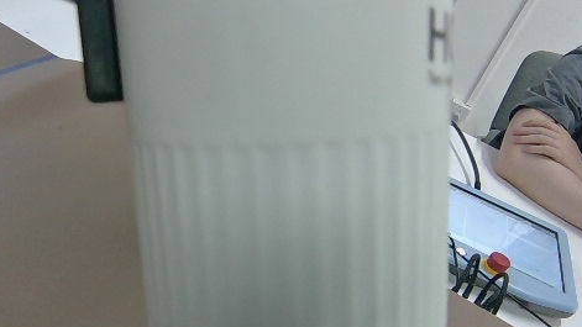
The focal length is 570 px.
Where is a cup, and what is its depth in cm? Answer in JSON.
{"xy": [283, 41], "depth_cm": 12.1}
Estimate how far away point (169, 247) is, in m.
0.143
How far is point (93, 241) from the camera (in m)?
0.511
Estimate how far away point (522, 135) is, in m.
1.111
